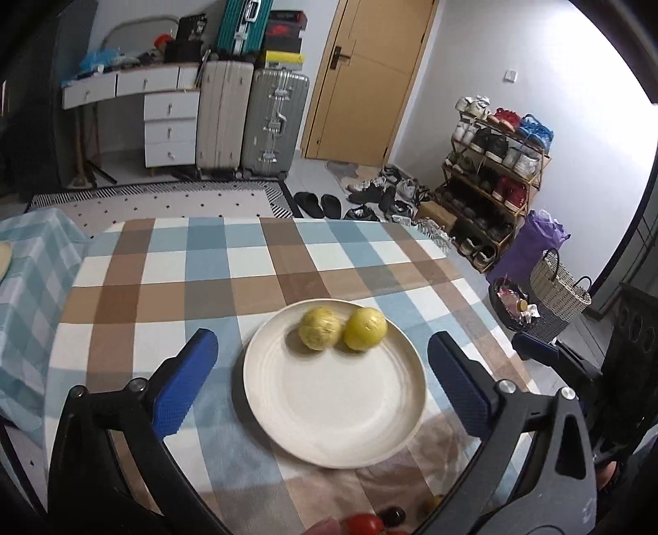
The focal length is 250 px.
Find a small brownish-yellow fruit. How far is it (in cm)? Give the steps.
Location: (320, 327)
Endpoints: (301, 339), (339, 318)
Apparent span = sqrt((339 - 301)^2 + (339 - 318)^2) = 43 px
Actual span ≈ 4.6 cm
Distance = focal length * actual span / apparent span = 250 * 4.6 / 43 = 26.7 cm
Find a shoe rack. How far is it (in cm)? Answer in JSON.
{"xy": [515, 216], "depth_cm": 115.2}
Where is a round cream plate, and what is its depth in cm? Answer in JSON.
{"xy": [339, 407], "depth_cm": 22.7}
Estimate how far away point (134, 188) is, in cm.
121.6
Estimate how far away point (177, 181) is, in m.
1.38
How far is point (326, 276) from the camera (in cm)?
38.1
